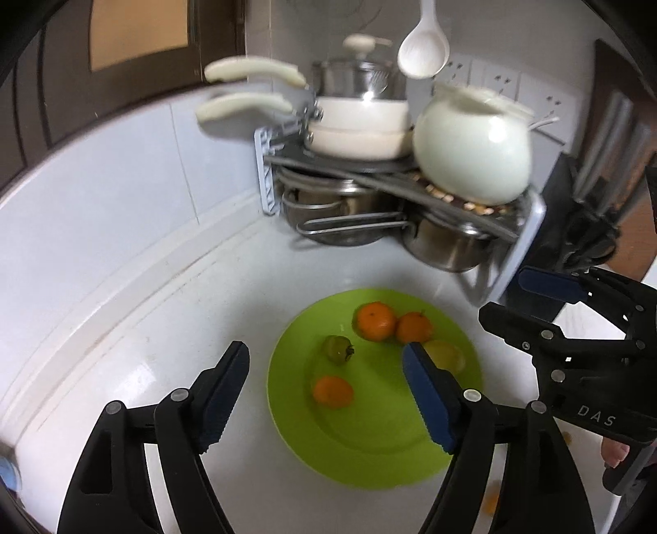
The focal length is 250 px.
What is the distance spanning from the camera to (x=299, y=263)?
36.7cm

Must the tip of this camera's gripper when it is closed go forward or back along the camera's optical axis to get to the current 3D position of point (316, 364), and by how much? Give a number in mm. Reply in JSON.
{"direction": "forward", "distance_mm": 115}

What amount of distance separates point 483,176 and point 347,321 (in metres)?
0.22

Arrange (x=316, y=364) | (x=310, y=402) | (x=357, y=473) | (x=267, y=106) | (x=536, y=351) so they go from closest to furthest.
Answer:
1. (x=536, y=351)
2. (x=357, y=473)
3. (x=310, y=402)
4. (x=316, y=364)
5. (x=267, y=106)

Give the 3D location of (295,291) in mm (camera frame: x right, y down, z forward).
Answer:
(-39, 16, 328)

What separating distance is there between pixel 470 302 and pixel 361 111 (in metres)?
0.29

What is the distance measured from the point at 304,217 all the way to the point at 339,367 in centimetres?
21.8

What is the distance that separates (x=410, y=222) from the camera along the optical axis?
0.34 meters

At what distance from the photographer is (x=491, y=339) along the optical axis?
0.27m

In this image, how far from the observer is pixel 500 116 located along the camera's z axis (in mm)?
160

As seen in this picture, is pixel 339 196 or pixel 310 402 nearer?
pixel 310 402

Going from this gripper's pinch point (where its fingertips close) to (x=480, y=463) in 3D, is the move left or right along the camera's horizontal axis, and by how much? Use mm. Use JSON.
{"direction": "right", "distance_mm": 39}

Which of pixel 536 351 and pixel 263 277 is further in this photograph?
pixel 263 277

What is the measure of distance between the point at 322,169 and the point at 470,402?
1.008 feet

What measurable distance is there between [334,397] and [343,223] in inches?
8.42

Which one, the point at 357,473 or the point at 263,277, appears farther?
the point at 263,277

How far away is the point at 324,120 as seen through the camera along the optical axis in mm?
287

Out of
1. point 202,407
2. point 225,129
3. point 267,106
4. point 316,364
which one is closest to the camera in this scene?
point 202,407

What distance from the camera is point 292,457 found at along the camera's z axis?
184 millimetres

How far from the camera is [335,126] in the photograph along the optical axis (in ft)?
0.93

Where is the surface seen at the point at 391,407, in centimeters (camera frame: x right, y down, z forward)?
(6.3, 12.4, 21.4)

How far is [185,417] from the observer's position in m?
0.06

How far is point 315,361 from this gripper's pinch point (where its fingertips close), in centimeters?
12.9

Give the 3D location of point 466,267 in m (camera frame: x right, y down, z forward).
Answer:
(0.218, -0.018, 0.347)

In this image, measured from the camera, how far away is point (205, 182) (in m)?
0.34

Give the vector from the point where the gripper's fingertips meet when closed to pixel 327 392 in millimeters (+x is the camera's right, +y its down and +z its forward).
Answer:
(2, 64, 72)

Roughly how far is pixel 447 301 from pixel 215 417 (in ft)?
1.04
